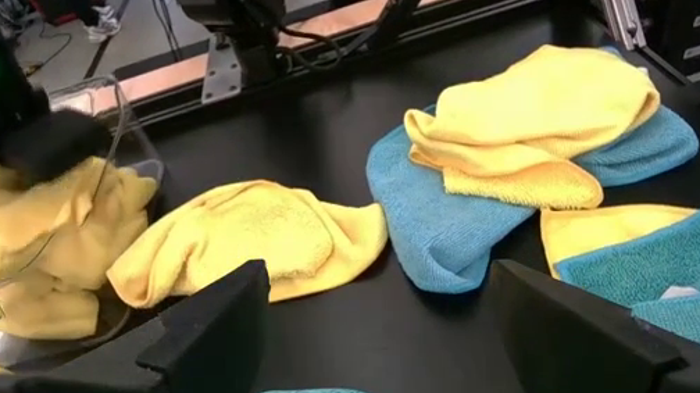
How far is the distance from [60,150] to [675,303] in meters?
0.371

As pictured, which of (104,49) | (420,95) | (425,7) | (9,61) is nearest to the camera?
(9,61)

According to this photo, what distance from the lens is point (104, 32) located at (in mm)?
3342

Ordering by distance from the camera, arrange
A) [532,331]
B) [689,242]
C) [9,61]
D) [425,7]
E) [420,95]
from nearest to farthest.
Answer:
[532,331], [689,242], [9,61], [420,95], [425,7]

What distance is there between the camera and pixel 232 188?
0.396 m

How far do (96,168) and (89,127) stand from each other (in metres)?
0.064

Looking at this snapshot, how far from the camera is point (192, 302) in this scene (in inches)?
3.14

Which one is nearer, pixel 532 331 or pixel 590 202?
pixel 532 331

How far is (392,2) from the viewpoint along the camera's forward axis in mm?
493

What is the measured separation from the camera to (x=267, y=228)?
14.17 inches

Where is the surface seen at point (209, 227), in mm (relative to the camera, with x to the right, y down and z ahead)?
(-119, 26, 375)

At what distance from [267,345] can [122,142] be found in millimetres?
339

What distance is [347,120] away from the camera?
467 millimetres

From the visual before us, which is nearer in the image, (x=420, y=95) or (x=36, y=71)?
(x=420, y=95)

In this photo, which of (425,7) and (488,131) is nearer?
(488,131)

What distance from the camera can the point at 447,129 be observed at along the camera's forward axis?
1.107ft

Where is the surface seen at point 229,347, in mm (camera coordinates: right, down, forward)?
(-21, 27, 78)

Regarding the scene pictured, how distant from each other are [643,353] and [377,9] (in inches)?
24.16

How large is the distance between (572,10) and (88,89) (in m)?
0.625

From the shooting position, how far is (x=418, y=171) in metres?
0.370

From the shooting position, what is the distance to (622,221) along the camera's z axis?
0.300 meters

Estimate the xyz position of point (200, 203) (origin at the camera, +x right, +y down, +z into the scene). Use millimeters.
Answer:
(-130, 6, 389)

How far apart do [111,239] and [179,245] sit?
5.8 centimetres
